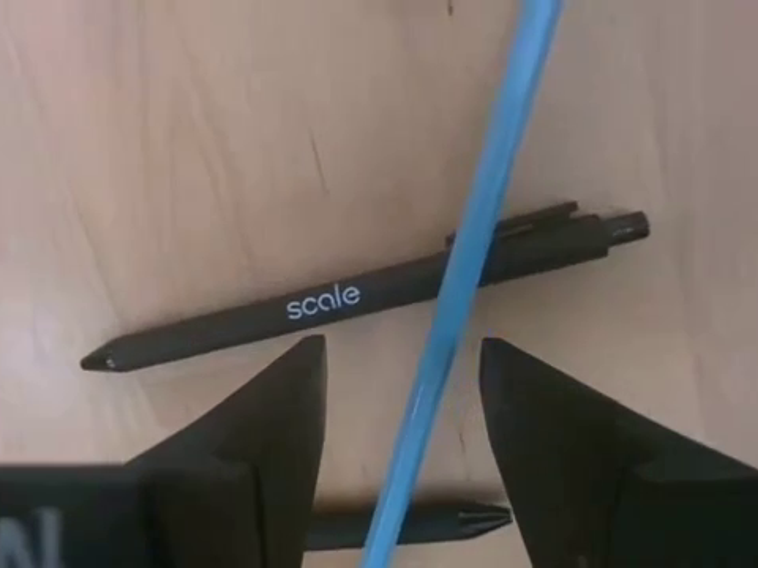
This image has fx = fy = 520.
<question>Rejecting the object shown lower in the frame, which of the black pen at 329,300 or the light blue pencil at 484,188 would be chosen?</question>
<answer>The light blue pencil</answer>
<question>Scanning upward from the bottom edge of the image, which of the black pen at 329,300 or the light blue pencil at 484,188 do you hit last?</question>
<answer>The light blue pencil</answer>
